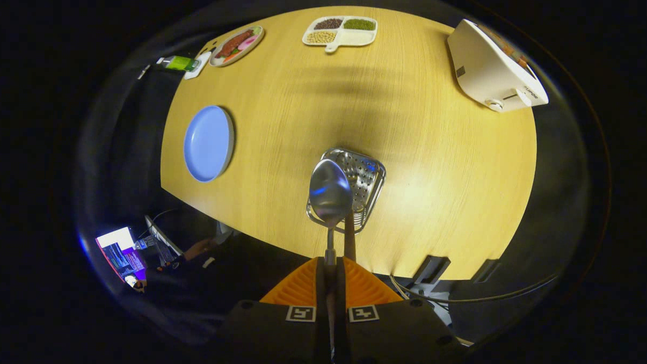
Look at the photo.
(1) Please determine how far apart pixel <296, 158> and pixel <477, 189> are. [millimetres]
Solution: Around 343 mm, point to point.
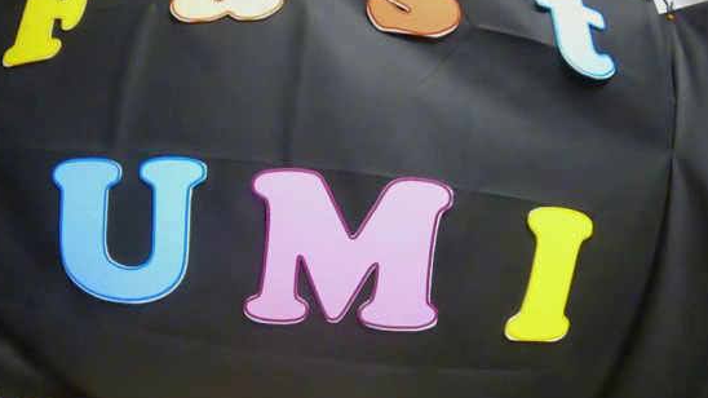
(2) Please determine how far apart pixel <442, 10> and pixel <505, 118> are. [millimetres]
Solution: Around 294 mm, point to point.
